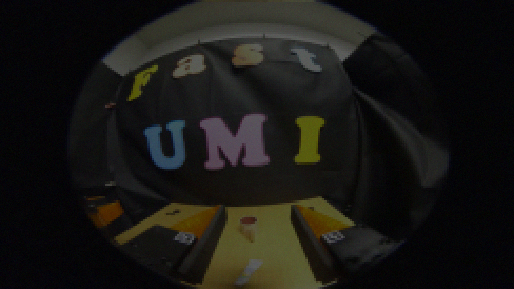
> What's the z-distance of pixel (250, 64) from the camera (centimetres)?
Roughly 60.6 centimetres
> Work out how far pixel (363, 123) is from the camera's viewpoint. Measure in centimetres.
Roughly 60.9 centimetres
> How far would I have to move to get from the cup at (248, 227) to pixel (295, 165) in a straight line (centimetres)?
Roughly 44.8 centimetres
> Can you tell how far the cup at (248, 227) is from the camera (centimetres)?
Roughly 42.0 centimetres
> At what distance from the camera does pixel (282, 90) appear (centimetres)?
Roughly 63.4 centimetres
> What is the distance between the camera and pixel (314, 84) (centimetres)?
Roughly 63.1 centimetres
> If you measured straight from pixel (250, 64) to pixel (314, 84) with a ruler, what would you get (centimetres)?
Roughly 39.9 centimetres
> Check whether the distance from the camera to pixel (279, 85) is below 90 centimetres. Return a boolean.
True
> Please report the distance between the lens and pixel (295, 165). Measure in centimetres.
Roughly 70.3 centimetres
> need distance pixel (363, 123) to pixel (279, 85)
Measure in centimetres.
Roughly 60.6 centimetres
